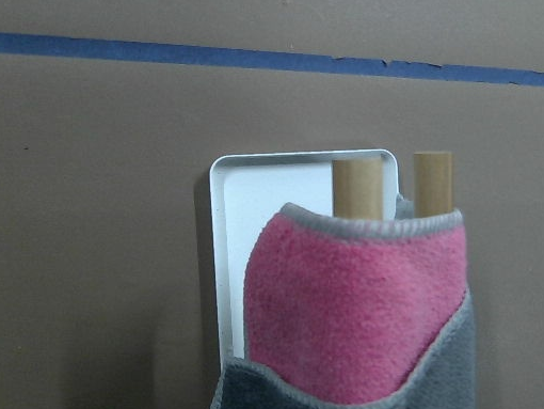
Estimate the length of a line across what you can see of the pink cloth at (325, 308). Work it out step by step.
Real span ≈ 6.9 cm
Edges: (244, 303), (449, 317)
Apparent span = sqrt((449 - 244)^2 + (317 - 303)^2) = 205 px
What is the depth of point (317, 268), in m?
0.152
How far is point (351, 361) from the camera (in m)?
0.148
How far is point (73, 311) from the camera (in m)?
0.250
